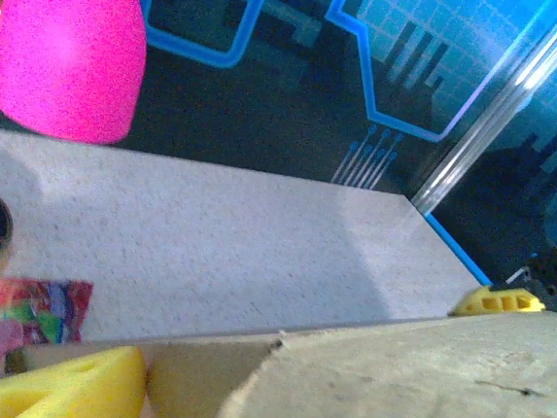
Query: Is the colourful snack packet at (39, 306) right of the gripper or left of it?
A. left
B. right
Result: A
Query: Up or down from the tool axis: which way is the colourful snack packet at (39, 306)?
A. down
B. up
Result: A
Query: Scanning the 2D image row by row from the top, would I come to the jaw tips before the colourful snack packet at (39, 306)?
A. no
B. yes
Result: A
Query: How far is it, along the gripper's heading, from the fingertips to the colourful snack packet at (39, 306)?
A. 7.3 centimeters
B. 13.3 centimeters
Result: B
